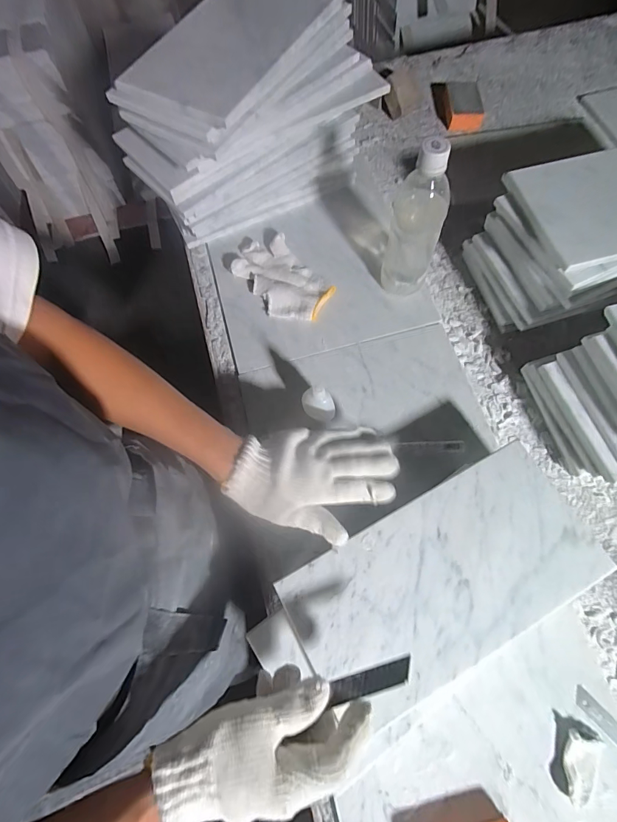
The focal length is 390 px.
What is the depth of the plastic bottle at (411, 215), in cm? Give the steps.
Edges: (440, 136), (394, 294)
Real size ≈ 21.2 cm
Apparent size = √((440 - 394)² + (294 - 136)²) = 165 px
Distance from the camera = focal length · real size / apparent size = 390 · 21.2 / 165 = 50.1 cm
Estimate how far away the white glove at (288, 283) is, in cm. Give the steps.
Edges: (243, 242), (316, 317)
Real size ≈ 16.0 cm
Apparent size = √((316 - 243)² + (317 - 242)²) = 105 px
Distance from the camera = focal length · real size / apparent size = 390 · 16.0 / 105 = 59.4 cm
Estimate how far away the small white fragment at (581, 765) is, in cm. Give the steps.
Edges: (587, 739), (574, 807)
Real size ≈ 6.7 cm
Apparent size = √((587 - 574)² + (807 - 739)²) = 69 px
Distance from the camera = focal length · real size / apparent size = 390 · 6.7 / 69 = 37.9 cm
